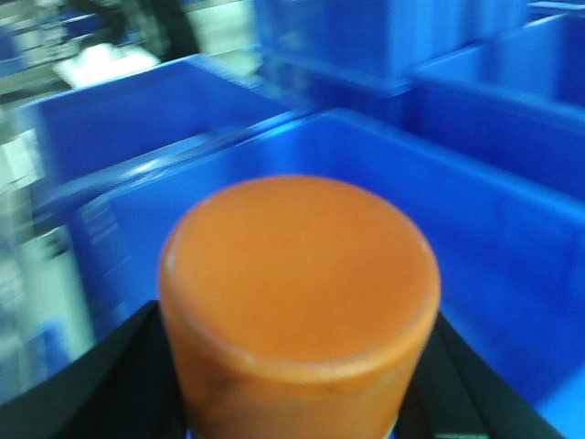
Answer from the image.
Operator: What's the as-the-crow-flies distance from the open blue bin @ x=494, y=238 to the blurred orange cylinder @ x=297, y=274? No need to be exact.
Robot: 392mm
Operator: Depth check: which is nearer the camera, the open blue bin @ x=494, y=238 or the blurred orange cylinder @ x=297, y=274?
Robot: The blurred orange cylinder
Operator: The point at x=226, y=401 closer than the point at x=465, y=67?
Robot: Yes
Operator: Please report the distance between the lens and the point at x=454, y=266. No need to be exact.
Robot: 469mm
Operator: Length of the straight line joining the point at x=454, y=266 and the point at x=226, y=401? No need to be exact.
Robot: 440mm
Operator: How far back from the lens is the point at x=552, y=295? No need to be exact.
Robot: 384mm
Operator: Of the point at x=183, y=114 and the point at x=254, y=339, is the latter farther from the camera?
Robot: No
